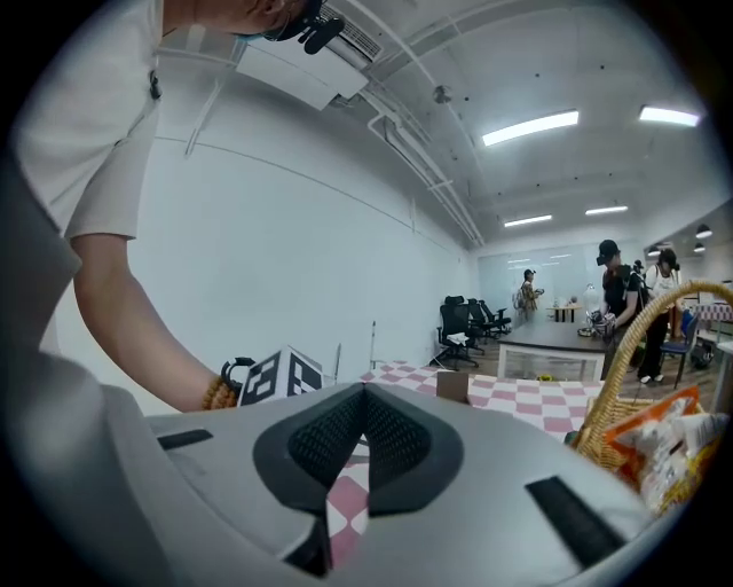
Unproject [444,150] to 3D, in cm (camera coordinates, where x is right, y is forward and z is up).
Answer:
(137.7, 231.1, 241.2)

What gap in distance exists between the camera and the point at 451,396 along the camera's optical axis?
0.369 metres

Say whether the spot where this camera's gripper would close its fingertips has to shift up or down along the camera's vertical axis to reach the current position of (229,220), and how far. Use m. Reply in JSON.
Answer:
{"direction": "up", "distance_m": 0.483}

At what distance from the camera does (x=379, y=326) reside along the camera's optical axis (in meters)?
1.716

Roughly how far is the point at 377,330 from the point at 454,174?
11.331 feet

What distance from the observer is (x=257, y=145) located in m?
0.922

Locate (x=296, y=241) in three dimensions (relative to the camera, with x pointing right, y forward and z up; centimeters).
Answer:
(-48.9, 115.9, 35.8)

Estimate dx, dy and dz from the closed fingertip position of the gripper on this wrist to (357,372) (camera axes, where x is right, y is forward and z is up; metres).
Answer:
(-0.054, 1.386, -0.684)

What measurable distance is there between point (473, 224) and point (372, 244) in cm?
280.3

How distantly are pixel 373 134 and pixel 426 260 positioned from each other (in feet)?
6.506

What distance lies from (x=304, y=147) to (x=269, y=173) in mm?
467

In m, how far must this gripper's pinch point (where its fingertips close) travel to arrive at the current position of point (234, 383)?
0.144

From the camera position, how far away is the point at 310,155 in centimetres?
124.2

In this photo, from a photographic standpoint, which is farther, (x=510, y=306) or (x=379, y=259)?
(x=510, y=306)

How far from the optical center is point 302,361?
0.170 meters

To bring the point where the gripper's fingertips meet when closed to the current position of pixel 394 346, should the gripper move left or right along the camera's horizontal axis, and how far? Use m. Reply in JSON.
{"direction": "right", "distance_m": 0.345}

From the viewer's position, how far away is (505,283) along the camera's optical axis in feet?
13.263

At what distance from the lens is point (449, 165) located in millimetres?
2650

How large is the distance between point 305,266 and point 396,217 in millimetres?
1414

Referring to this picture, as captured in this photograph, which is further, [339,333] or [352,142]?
[352,142]

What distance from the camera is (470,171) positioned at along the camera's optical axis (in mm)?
2742

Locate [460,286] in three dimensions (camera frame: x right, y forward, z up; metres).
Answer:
(2.284, 3.774, 0.129)

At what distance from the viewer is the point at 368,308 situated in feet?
5.307

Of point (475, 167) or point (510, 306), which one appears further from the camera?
point (510, 306)

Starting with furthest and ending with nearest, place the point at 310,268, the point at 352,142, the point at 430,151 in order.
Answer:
the point at 430,151 > the point at 352,142 > the point at 310,268

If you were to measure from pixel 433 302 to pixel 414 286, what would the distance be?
2.105 ft

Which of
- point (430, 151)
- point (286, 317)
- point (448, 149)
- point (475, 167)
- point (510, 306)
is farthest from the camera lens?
point (510, 306)
